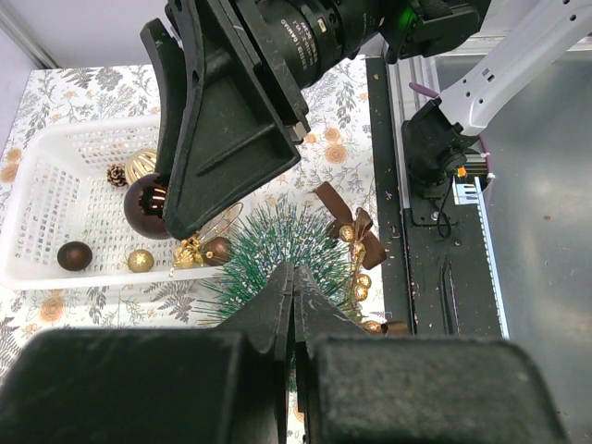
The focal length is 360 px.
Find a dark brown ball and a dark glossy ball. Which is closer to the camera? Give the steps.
Dark brown ball: at (75, 254), depth ≈ 55.1 cm
Dark glossy ball: at (146, 193), depth ≈ 18.9 cm
Comparison: 18.9 < 55.1
Closer to the camera: dark glossy ball
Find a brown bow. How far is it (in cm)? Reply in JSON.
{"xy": [375, 256], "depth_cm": 32.4}
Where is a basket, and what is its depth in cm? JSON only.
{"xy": [62, 203], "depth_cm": 61.7}
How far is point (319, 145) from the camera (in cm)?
64.7
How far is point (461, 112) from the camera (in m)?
0.455
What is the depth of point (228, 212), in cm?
60.9
